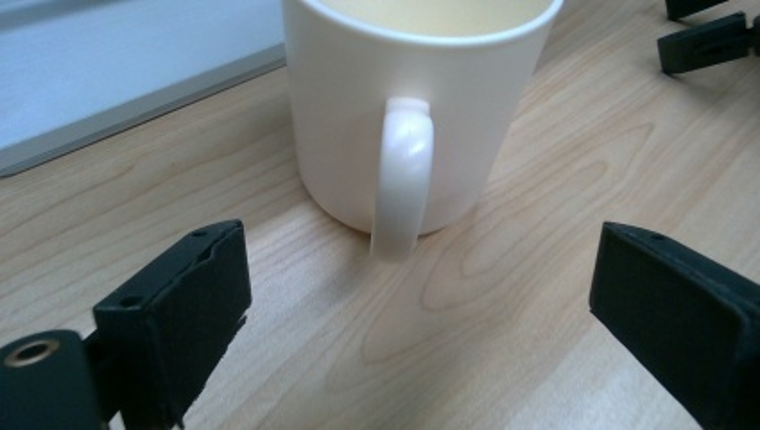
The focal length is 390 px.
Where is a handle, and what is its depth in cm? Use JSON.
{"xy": [400, 176], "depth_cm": 8.8}
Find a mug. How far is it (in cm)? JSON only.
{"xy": [413, 99], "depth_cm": 10.0}
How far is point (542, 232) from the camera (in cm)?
17.2
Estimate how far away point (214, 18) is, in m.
0.213
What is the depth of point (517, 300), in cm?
15.4
